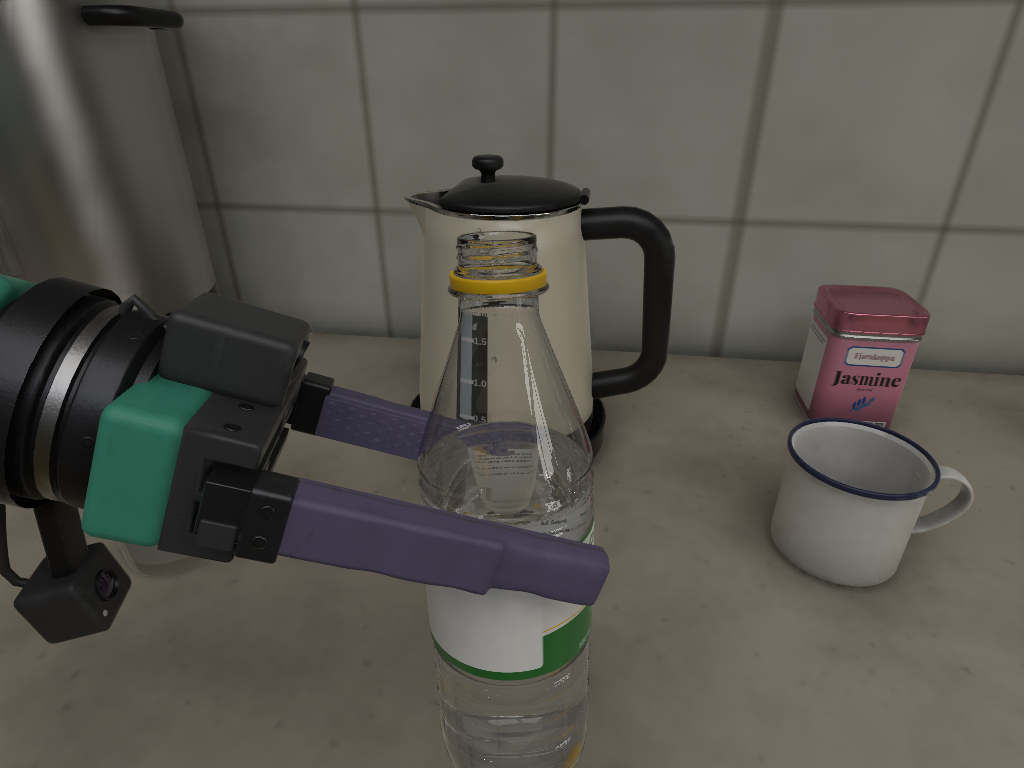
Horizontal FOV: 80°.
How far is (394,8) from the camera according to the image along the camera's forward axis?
59.6 cm

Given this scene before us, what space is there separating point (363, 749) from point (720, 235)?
0.573m

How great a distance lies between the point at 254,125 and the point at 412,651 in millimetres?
590

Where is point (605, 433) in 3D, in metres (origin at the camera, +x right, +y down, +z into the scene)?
(0.087, 0.046, 0.561)

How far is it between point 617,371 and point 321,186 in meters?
0.414

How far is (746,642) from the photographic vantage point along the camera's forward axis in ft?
1.185

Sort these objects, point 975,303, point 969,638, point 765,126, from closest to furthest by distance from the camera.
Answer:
point 969,638 < point 765,126 < point 975,303

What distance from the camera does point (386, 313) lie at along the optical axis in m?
0.757

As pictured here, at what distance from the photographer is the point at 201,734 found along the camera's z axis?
31.3 centimetres

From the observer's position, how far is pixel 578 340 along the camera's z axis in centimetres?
48.0

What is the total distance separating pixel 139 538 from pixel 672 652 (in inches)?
11.69

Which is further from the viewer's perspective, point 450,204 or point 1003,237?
point 1003,237

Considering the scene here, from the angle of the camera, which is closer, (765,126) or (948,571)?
(948,571)

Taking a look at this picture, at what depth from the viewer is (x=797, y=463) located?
390 mm

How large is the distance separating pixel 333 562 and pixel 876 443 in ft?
1.304

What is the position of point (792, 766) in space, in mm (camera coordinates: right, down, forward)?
(138, 188, 298)

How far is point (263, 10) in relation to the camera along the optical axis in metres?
0.615

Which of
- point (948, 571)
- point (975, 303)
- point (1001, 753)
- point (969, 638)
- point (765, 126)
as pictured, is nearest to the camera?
point (1001, 753)

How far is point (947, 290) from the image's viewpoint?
64.3cm

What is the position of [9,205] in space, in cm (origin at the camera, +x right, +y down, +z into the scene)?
(-38.9, -13.8, 46.8)

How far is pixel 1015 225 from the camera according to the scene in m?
0.605

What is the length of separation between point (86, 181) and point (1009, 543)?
0.755 metres

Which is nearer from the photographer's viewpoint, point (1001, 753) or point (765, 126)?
point (1001, 753)
